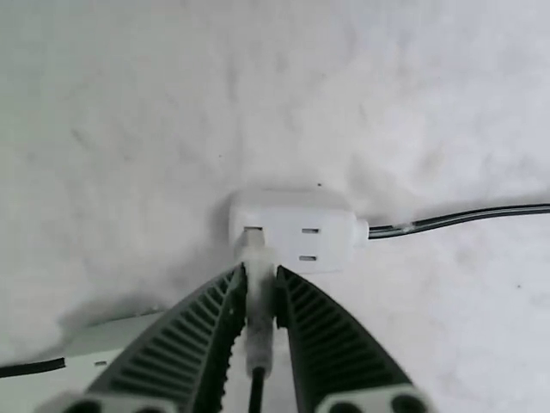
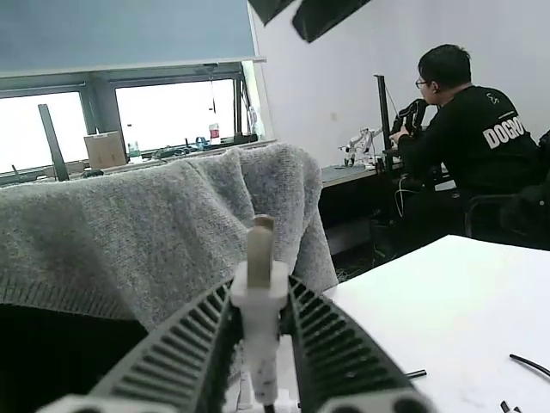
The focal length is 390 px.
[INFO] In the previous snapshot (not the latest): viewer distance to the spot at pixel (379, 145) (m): 0.143
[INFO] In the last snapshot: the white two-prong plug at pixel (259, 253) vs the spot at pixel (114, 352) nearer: white two-prong plug at pixel (259, 253)
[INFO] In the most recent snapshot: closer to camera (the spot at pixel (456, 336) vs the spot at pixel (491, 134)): spot at pixel (456, 336)
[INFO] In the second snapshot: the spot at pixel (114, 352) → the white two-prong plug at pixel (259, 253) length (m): 0.421
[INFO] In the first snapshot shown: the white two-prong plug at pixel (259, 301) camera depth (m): 0.128
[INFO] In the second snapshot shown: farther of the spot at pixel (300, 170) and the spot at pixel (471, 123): spot at pixel (471, 123)
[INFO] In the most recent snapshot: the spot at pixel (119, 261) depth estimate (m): 0.363
